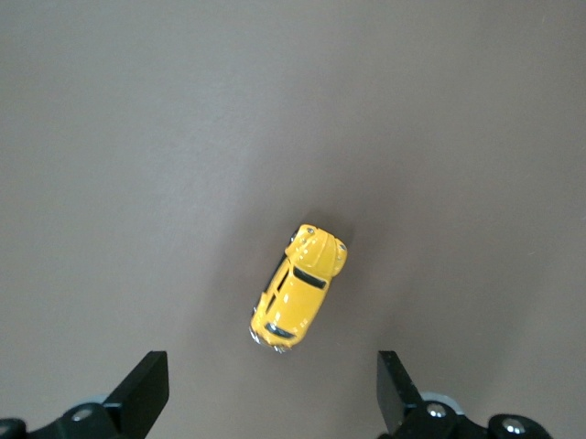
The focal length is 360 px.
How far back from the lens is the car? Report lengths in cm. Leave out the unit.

27.7

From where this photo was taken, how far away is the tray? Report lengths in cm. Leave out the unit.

Not in the image.

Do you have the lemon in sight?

No.

